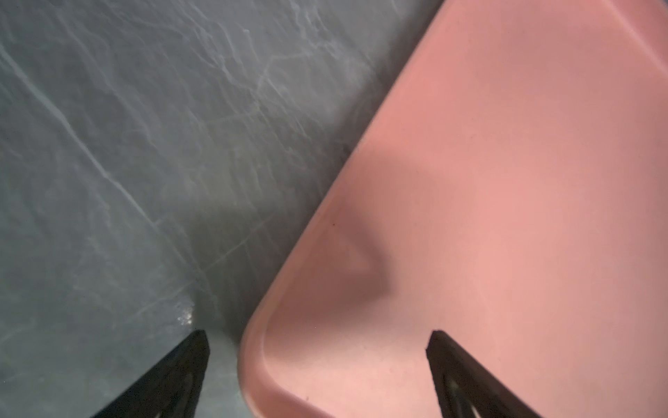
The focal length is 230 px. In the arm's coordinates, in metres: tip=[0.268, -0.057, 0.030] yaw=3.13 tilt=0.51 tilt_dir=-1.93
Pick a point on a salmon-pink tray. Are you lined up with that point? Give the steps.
Salmon-pink tray: pixel (488, 228)
Spot straight below the gripper: (316, 323)
Error right in the picture ~ 0.090 m
Error up in the picture ~ 0.041 m
Picture right, in the arm's axes = (cos(yaw), sin(yaw)) = (cos(3.13), sin(3.13)) = (-1.000, 0.012)
Picture up, in the arm's axes = (-sin(yaw), cos(yaw)) = (-0.012, -1.000)
Move = error right * picture right + error up * picture up = 0.090 * (-1.000, 0.012) + 0.041 * (-0.012, -1.000) = (-0.090, -0.040) m
New position = tip + move = (0.268, -0.057) + (-0.090, -0.040) = (0.178, -0.097) m
Length of the move = sqrt((-0.090)**2 + (-0.040)**2) = 0.098 m
Lined up (within 0.02 m)? 0.098 >= 0.02, so no
